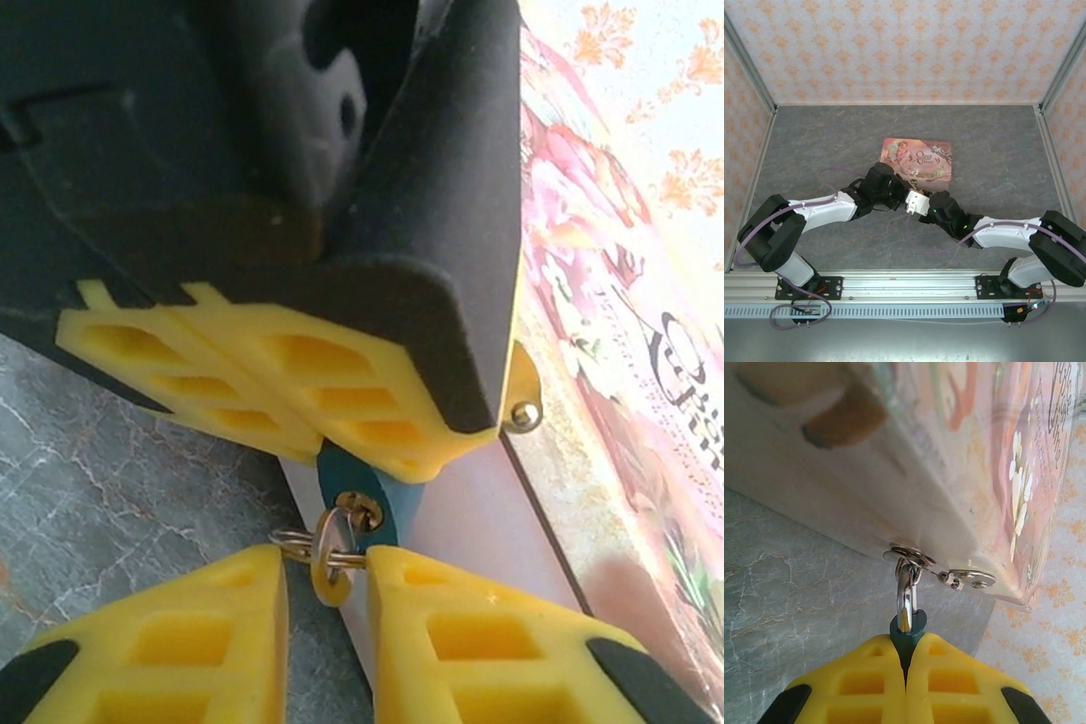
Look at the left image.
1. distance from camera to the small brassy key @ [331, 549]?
about 0.094 metres
